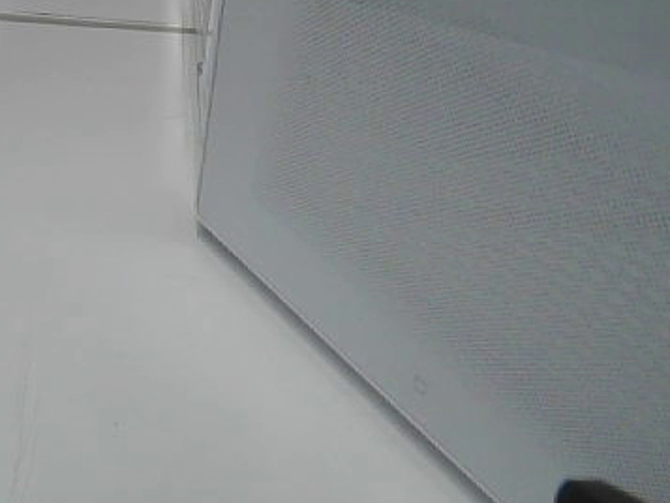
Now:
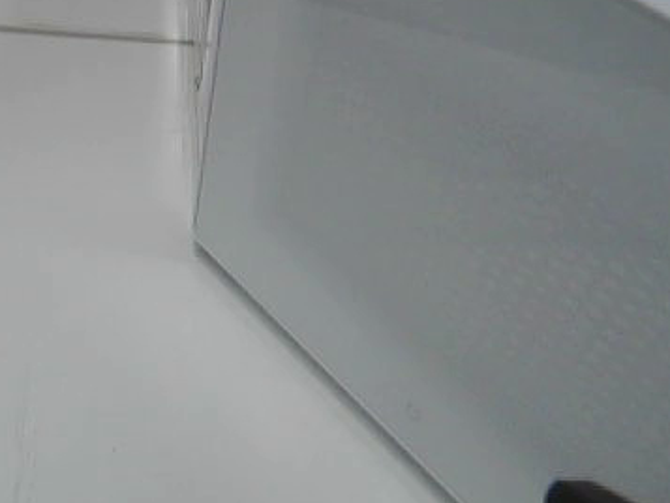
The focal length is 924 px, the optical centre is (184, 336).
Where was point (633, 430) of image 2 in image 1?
[632, 408]
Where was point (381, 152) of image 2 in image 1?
[382, 133]
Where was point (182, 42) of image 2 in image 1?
[184, 30]
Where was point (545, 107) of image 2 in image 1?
[545, 84]
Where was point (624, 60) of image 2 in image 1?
[624, 35]
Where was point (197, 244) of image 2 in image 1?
[201, 226]
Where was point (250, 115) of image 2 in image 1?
[251, 98]
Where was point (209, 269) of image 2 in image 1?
[209, 255]
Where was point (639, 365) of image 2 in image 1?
[638, 342]
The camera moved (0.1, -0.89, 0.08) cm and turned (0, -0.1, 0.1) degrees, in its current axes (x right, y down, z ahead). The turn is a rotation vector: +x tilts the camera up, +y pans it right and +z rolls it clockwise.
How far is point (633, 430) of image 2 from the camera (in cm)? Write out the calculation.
Same point in image 1: (632, 408)
Lens distortion: small
Without the rotation = (632, 408) rotated by (0, 0.1, -0.1) degrees = (634, 407)
Parallax in y = 407 - 430 = -23 px
Pixels from centre = 407 - 336 = 71 px
Depth = (focal length × move down - pixels from centre × move ahead) / parallax = (924 × (-0.89) - 71 × 0.08) / (-23) = (-822.36 - 5.68) / (-23) = -828.04 / (-23) = 36.0 cm
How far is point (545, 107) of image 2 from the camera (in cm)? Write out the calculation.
Same point in image 1: (545, 84)
Lens distortion: small
Without the rotation = (545, 84) rotated by (0, 0.1, -0.1) degrees = (546, 83)
Parallax in y = 83 - 107 = -24 px
Pixels from centre = 83 - 336 = -253 px
Depth = (focal length × move down - pixels from centre × move ahead) / parallax = (924 × (-0.89) - (-253) × 0.08) / (-24) = (-822.36 - (-20.24)) / (-24) = -802.12 / (-24) = 33.4 cm
